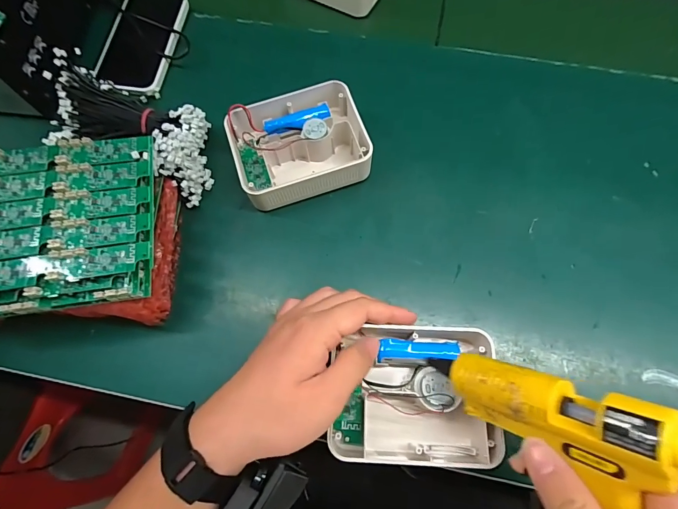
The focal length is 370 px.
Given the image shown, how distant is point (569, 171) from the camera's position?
38.1 centimetres

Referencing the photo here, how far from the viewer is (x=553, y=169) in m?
0.382

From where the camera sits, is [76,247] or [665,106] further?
[665,106]

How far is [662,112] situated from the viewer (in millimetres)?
400

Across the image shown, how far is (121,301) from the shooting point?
0.287 m

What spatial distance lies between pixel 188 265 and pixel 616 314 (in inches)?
15.82

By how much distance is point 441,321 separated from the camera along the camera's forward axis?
33.3 centimetres

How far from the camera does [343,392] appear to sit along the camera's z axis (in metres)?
0.246

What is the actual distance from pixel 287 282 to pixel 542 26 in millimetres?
757

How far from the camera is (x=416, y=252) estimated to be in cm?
35.2

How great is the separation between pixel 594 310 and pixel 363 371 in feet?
0.754

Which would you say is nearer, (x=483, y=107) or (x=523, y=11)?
(x=483, y=107)

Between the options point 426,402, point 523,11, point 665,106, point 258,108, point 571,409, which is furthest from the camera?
point 523,11

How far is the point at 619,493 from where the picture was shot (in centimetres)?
18.2

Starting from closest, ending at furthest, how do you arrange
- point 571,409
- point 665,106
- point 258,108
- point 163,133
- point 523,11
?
point 571,409 → point 163,133 → point 258,108 → point 665,106 → point 523,11

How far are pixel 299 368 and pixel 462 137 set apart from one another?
298mm

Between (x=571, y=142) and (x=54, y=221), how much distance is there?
1.593 ft

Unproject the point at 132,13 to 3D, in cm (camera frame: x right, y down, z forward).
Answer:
(-24.6, -28.7, 43.6)

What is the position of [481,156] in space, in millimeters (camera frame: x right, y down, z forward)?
(151, -104, 387)

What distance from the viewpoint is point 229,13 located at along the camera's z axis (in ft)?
1.516

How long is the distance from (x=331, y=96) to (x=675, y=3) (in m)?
0.608

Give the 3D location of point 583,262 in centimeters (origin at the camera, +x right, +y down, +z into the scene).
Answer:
(23.3, 0.7, 34.8)

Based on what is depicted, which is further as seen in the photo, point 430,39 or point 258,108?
point 430,39
